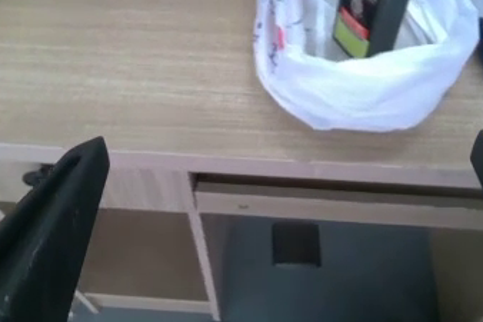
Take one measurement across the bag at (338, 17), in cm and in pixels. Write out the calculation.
Physical size ≈ 22.1 cm
Edge pixels: (256, 17), (477, 17)
Apparent size = 477 − 256 = 221 px
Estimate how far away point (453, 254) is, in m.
0.99
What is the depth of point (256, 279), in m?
1.09
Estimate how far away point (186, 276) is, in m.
0.95
